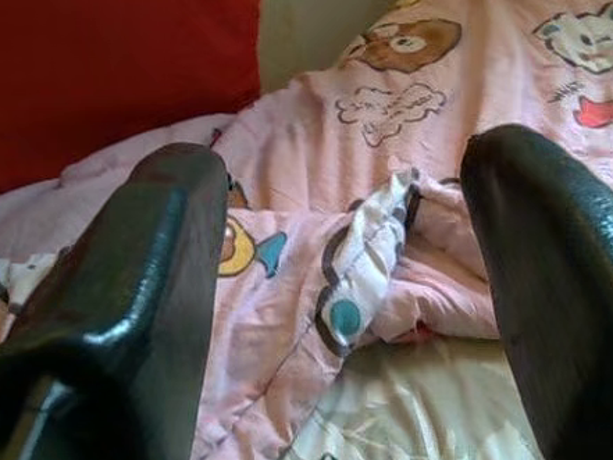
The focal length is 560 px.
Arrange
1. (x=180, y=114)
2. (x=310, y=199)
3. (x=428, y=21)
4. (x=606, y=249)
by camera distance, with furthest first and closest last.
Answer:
(x=428, y=21) → (x=180, y=114) → (x=310, y=199) → (x=606, y=249)

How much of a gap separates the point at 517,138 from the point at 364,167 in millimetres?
580

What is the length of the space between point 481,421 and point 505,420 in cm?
1.8

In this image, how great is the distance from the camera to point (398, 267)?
1.590 feet

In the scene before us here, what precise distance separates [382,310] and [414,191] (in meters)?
0.121

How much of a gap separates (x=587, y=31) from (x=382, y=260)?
1.996 feet

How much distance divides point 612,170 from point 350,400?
0.387 m

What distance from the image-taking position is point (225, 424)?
41.7 centimetres

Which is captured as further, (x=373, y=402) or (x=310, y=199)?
(x=310, y=199)

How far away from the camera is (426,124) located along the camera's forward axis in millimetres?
697

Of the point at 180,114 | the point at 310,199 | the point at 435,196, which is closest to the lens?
the point at 435,196

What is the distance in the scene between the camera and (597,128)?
0.648m

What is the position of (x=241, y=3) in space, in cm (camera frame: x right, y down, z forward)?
(-8.5, -29.2, 73.0)

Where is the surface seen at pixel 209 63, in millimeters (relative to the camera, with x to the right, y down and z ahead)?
(-129, -220, 751)

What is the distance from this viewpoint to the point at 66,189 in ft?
2.007

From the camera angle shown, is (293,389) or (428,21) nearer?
(293,389)

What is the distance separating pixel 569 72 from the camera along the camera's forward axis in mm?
748

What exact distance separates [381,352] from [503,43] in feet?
1.813

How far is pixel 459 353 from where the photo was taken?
0.462 meters

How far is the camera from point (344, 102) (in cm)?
76.8

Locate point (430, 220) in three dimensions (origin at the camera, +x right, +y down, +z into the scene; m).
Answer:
(0.111, -0.009, 0.499)

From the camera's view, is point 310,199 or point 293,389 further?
point 310,199

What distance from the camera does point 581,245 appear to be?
0.201ft
